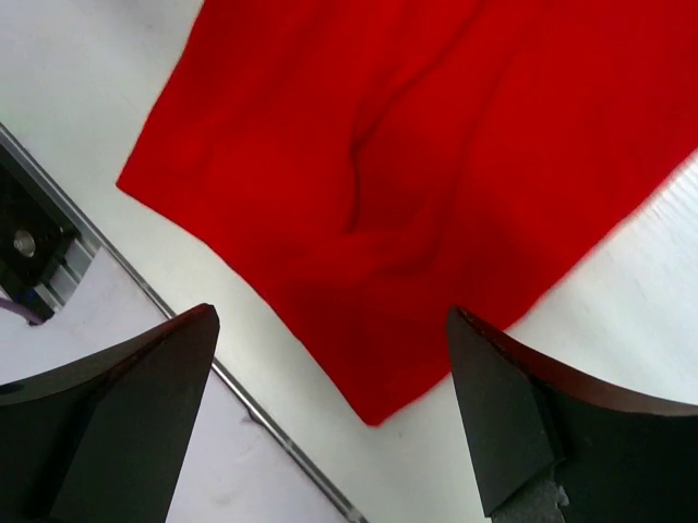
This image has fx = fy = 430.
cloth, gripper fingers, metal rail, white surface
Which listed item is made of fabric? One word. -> Cloth
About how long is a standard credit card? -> A standard credit card is about 8.6 centimetres long.
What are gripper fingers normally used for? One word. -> Grasping
Is it the point near [27, 245] or the spot at pixel [384, 209] that's closer to the camera? -> the spot at pixel [384, 209]
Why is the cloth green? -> The cloth is actually red, not green.
